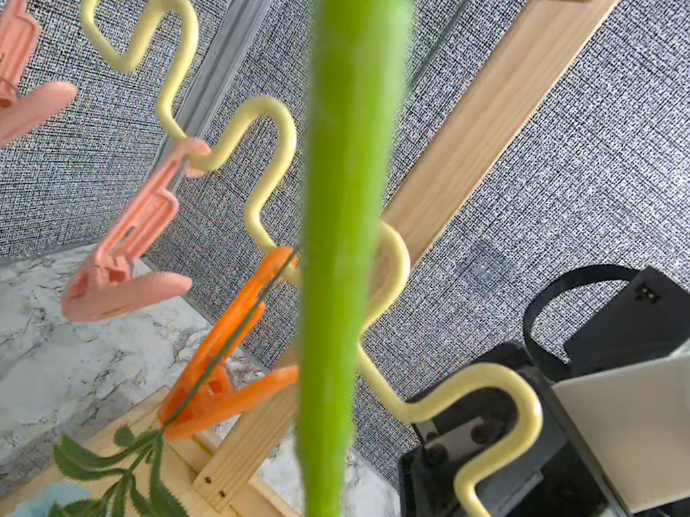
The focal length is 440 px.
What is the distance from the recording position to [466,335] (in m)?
0.697

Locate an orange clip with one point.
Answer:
(218, 377)

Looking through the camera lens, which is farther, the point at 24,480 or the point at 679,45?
the point at 679,45

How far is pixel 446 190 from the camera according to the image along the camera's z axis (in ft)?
1.130

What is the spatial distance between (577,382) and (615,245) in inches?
21.16

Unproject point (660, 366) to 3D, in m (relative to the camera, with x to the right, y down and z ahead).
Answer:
(0.101, 0.033, 0.148)

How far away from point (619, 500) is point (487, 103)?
0.808ft

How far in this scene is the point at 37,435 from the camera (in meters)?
0.397

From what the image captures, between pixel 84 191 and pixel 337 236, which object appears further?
pixel 84 191

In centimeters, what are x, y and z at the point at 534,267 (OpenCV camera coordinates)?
(26.9, 1.6, 65.8)

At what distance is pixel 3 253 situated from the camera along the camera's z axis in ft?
1.794

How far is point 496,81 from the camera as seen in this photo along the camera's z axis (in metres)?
0.322

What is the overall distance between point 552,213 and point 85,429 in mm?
637

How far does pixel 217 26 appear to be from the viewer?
0.658 metres

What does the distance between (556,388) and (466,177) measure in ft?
0.634

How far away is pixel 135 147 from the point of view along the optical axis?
0.665 m

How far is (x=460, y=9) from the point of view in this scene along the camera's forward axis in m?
0.623
